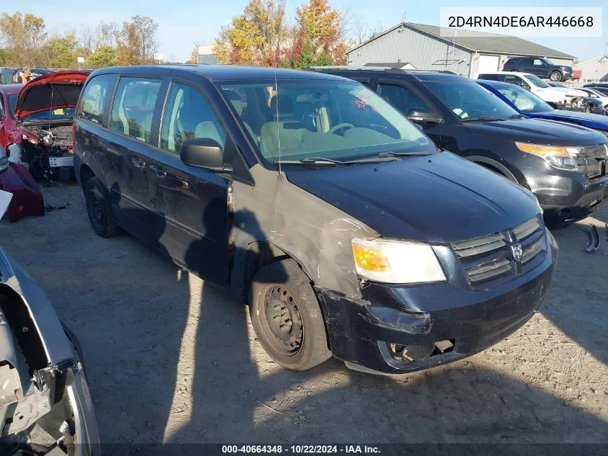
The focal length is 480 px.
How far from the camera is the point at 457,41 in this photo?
37.9 m

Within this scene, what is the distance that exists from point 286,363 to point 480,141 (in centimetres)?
374

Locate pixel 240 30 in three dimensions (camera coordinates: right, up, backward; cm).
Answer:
(-498, 1558, -3782)

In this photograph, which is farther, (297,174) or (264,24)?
(264,24)

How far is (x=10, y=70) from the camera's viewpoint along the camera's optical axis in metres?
22.7

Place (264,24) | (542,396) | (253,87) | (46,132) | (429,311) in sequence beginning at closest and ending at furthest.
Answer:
(429,311) → (542,396) → (253,87) → (46,132) → (264,24)

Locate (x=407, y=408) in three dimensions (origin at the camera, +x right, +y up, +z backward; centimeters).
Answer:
(61, -106, -282)

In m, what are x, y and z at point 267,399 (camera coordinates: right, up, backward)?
(-0.22, -1.04, -2.90)

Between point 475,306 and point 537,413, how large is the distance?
857 millimetres

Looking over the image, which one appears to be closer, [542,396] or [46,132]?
[542,396]

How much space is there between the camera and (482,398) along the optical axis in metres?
2.91

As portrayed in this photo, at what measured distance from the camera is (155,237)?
13.9 ft

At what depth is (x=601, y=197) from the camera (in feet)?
17.7

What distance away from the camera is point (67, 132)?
837cm

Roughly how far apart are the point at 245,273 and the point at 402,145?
156 centimetres

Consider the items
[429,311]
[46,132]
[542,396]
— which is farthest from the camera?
[46,132]

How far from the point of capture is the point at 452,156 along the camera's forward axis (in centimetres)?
375

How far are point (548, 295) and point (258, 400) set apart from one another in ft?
9.22

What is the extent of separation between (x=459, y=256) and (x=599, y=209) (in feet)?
18.7

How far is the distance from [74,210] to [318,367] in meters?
5.08

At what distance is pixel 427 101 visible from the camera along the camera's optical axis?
598 centimetres

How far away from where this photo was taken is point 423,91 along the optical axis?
6038 millimetres

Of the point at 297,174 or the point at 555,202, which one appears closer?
the point at 297,174
